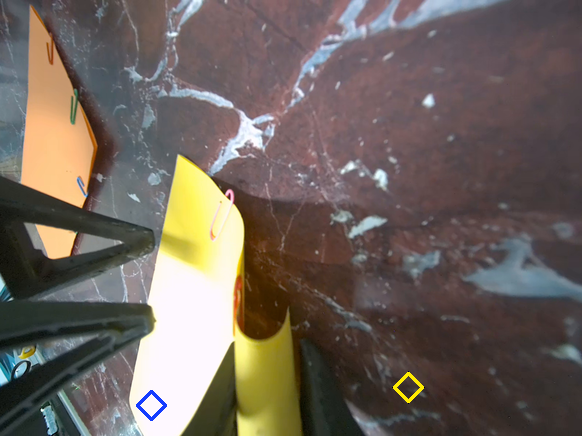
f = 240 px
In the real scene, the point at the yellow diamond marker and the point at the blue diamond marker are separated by 0.181m, point to point.
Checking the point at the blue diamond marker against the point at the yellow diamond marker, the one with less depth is the point at the yellow diamond marker.
